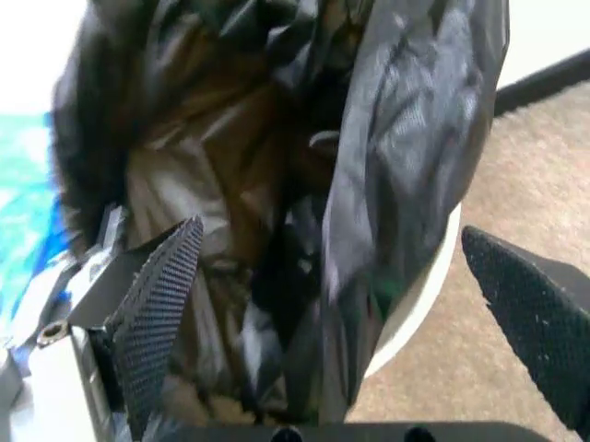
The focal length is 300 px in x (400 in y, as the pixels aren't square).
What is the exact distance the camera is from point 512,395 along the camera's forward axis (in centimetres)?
39.6

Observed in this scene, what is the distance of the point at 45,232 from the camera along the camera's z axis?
0.520 meters

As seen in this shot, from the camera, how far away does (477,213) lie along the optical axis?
0.496 meters

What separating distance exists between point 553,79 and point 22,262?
92.1 cm

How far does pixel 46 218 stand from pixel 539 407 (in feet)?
2.560

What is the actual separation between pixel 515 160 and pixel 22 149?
0.852 meters

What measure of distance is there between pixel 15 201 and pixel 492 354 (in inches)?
31.05

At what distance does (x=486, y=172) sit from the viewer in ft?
1.672

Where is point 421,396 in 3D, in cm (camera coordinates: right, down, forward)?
(19.6, 19.5, 44.6)

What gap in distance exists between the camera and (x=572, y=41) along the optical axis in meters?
0.451

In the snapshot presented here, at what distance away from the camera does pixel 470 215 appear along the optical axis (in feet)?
1.641

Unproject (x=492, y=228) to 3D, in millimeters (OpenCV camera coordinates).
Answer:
(324, 7, 478)

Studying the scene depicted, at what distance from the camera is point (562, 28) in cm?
43.7

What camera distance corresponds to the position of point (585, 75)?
18.92 inches
